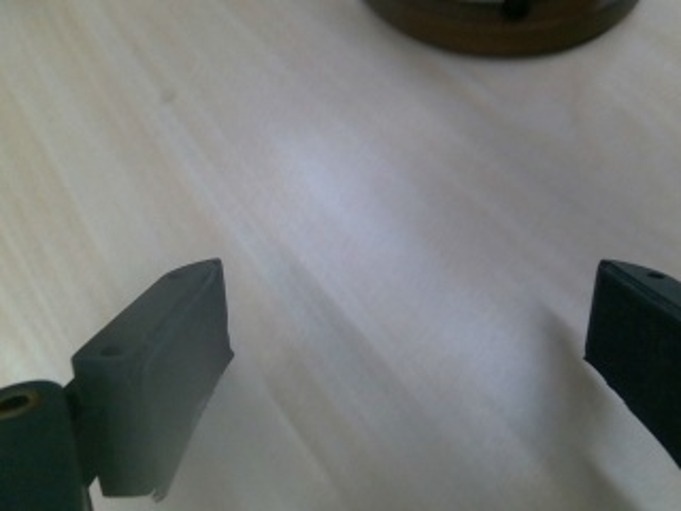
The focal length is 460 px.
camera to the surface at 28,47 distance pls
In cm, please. 17.7 centimetres.
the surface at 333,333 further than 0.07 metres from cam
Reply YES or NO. YES.
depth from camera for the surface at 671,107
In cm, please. 13.3 centimetres.
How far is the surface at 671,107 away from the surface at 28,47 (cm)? 22.2 centimetres.
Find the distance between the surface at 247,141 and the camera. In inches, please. 5.7 inches.
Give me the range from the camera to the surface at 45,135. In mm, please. 156 millimetres.
